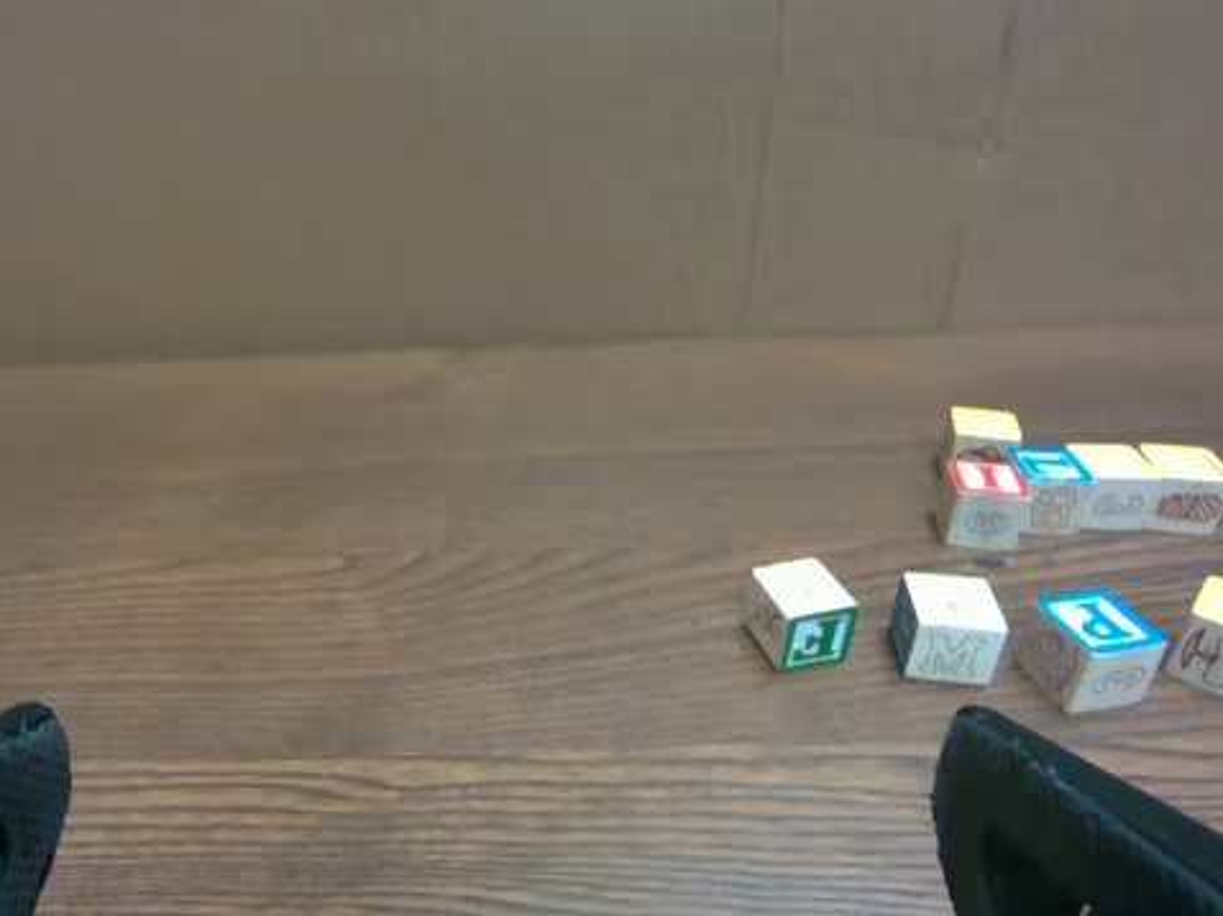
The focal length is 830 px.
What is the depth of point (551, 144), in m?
0.548
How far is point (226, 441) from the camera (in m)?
0.511
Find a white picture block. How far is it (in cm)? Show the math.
Location: (950, 630)
Endpoints: (945, 682), (953, 575)
Span in pixels = √((953 - 945)² + (682 - 575)²) = 107 px
Physical span ≈ 4.0 cm
Depth = focal length × physical span / span in pixels = 830 × 4.0 / 107 = 31.0 cm
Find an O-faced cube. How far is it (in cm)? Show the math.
Location: (1091, 648)
Endpoints: (1052, 696), (1124, 607)
Span in pixels = √((1124 - 1052)² + (696 - 607)²) = 114 px
Physical span ≈ 4.2 cm
Depth = focal length × physical span / span in pixels = 830 × 4.2 / 114 = 30.6 cm
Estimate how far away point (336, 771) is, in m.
0.295
